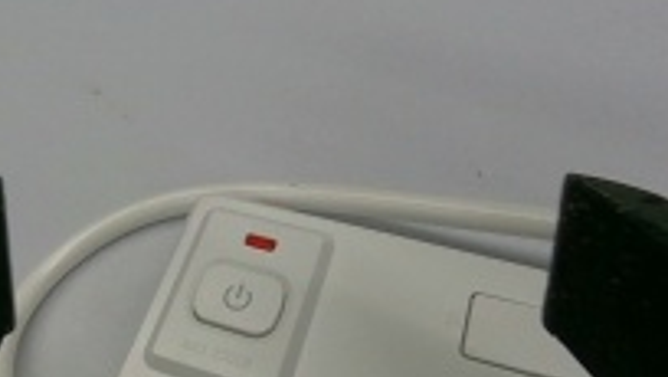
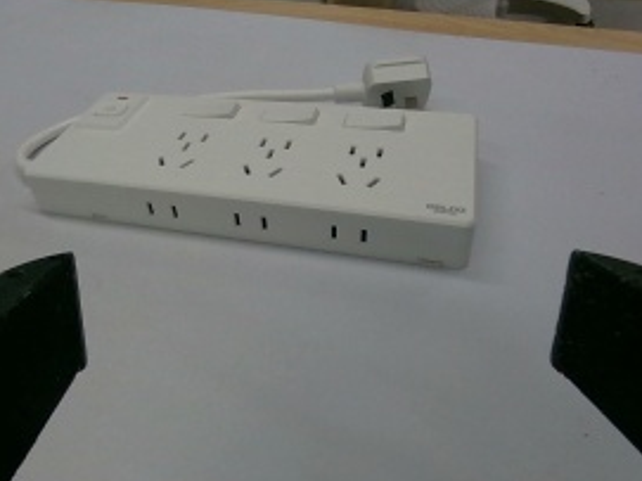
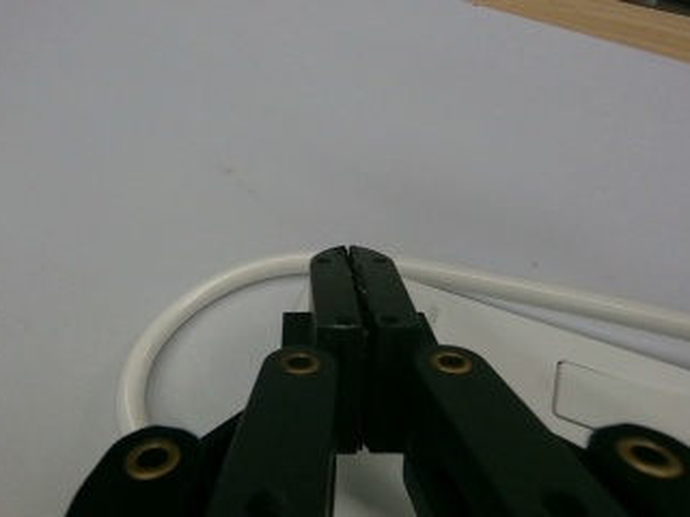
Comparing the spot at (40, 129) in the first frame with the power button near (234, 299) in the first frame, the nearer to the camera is the power button near (234, 299) in the first frame.
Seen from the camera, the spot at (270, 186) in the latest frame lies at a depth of 17.6 cm.
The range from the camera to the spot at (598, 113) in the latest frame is 20.9 cm.
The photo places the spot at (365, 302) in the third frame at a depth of 8.6 cm.
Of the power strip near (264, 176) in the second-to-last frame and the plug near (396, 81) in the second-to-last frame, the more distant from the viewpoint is the plug.
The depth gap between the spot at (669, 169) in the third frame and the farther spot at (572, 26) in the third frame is 10.2 cm.
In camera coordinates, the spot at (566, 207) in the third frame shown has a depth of 17.5 cm.
